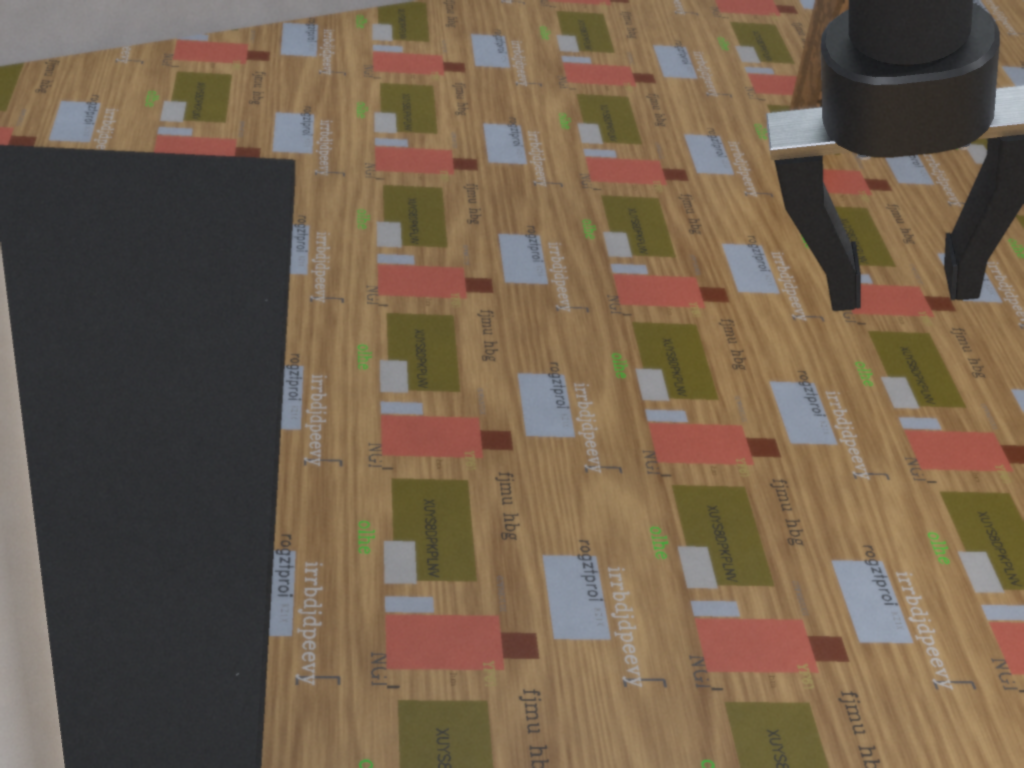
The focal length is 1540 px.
Along the camera's viewing axis, the spot at (301, 153) is 2.48 m out.
The segment joining the spot at (301, 153) and the spot at (348, 297) has a length of 0.41 m.
Of the spot at (575, 274) and the spot at (860, 117), the camera is farther from the spot at (575, 274).
A string stretched from the spot at (338, 311) to the spot at (508, 214) would measure 0.38 m.
The camera is separated from the spot at (508, 214) by 2.40 m.
From the spot at (699, 519) to the spot at (575, 274) it is 0.54 m.
